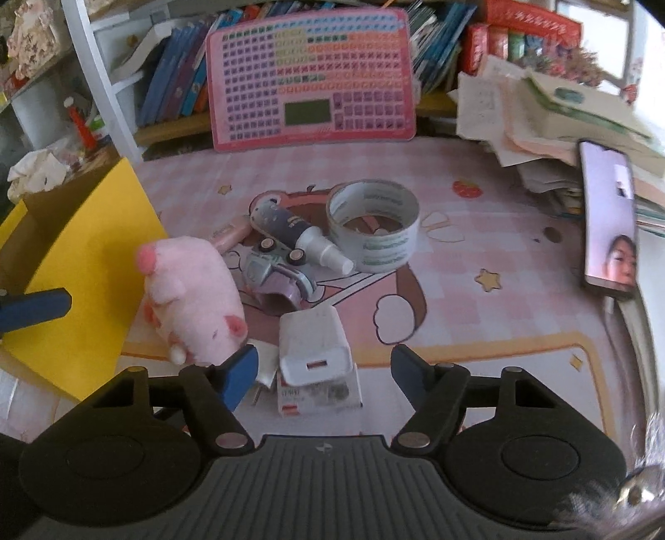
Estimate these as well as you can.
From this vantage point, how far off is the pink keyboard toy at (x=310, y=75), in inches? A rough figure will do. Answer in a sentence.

From the lens, the pink keyboard toy at (x=310, y=75) is about 15 inches away.

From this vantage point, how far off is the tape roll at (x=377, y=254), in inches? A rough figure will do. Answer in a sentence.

From the lens, the tape roll at (x=377, y=254) is about 10 inches away.

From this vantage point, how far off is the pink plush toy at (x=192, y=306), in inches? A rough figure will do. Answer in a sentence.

From the lens, the pink plush toy at (x=192, y=306) is about 8 inches away.

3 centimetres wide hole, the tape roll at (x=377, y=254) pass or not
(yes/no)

no

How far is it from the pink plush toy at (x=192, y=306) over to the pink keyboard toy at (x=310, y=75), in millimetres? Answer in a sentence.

Measured in 3D, the distance from the pink plush toy at (x=192, y=306) to the pink keyboard toy at (x=310, y=75) is 375 millimetres.

